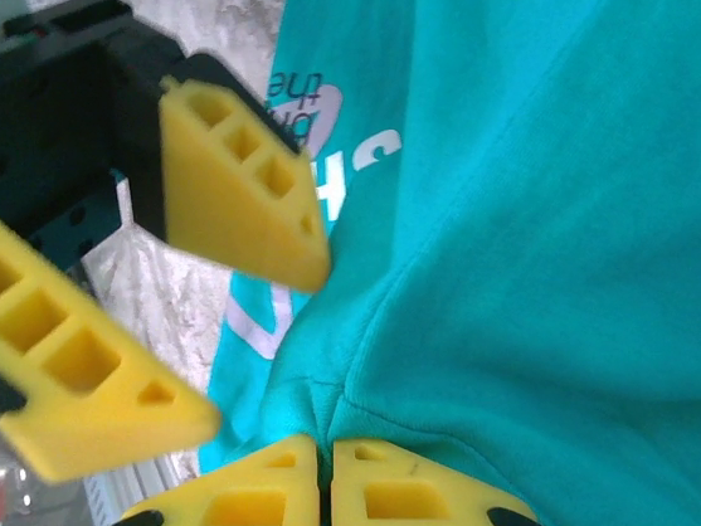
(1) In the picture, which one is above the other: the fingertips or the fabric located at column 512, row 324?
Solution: In the picture, the fabric located at column 512, row 324 is above the fingertips.
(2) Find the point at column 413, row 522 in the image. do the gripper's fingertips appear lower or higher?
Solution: In the image, the gripper's fingertips appear higher than the point at column 413, row 522.
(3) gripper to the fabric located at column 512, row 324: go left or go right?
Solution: Right, that's it.
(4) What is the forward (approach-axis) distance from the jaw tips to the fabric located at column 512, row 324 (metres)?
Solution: Roughly 0.021m ahead of the tips.
